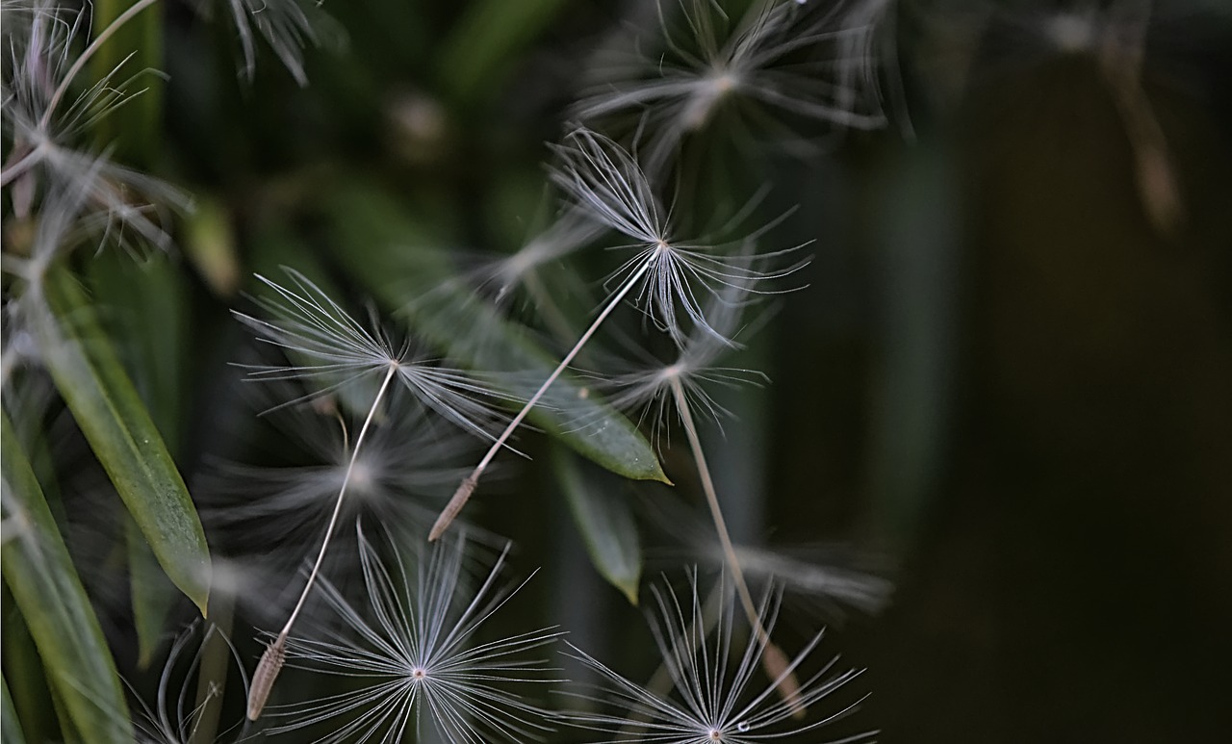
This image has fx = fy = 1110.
Question: What distance is the dandelion seed near (339, 370) from the camera at in cm? Round it. Digits only.
Answer: 4

Question: Between the brown seed body near (267, 677) and the blurred leaf near (122, 434), how far is it in cm? Round it. Digits only.
Answer: 1

Question: Estimate how far from the lens the blurred leaf near (122, 434) is. In cm, please. Round it. Digits only.
Answer: 4

Question: I'd like the distance from the camera to the spot at pixel (644, 221). In cm, please. Round it. Digits only.
Answer: 4

Question: How far are the dandelion seed near (339, 370) and the spot at pixel (258, 195) from each other in cm? Round it. Digits only.
Answer: 1

